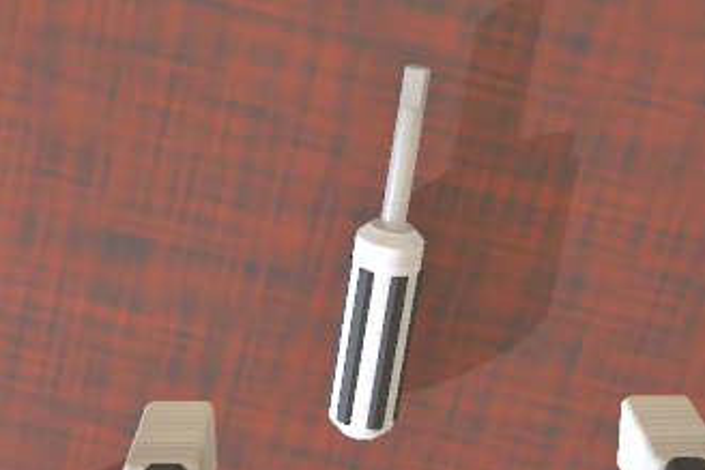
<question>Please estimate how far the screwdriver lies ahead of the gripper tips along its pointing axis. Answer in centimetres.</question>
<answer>8.9</answer>
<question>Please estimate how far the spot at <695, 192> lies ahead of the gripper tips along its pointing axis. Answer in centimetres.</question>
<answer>10.6</answer>
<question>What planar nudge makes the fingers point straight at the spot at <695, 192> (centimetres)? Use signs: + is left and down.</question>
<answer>[-7.8, -0.3]</answer>
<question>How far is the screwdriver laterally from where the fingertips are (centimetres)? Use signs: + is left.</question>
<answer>0.2</answer>
